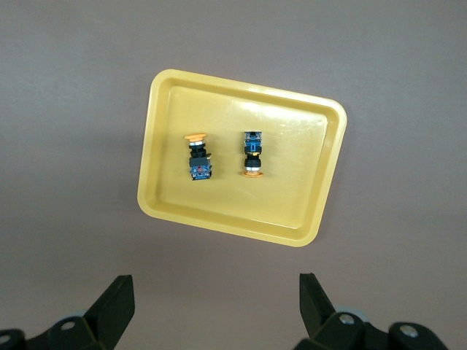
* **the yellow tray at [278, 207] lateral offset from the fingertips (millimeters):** right 95
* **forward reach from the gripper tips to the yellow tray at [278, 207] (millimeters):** 360
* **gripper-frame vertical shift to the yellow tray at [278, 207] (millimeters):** down 41
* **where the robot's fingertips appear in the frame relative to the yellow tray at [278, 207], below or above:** below
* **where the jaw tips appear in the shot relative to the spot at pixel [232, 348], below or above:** above
